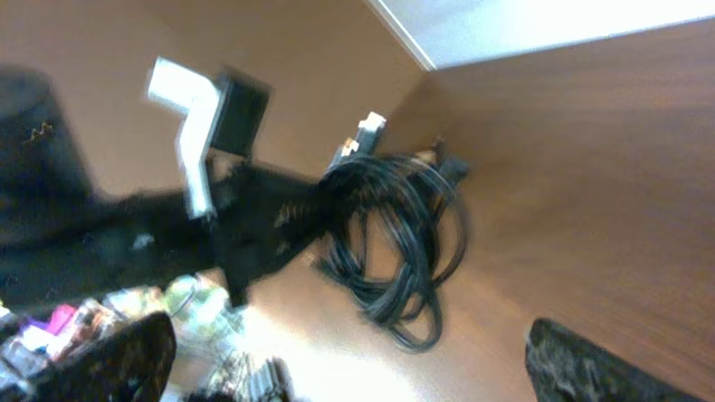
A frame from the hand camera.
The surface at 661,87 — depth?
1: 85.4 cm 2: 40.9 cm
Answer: 2: 40.9 cm
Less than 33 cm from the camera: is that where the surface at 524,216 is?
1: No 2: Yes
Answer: 1: No
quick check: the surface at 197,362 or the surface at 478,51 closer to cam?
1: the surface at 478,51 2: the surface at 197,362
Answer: 1: the surface at 478,51
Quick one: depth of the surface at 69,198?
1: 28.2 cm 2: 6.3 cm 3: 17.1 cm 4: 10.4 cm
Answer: 3: 17.1 cm
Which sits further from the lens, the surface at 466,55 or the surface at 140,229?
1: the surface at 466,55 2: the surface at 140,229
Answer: 1: the surface at 466,55
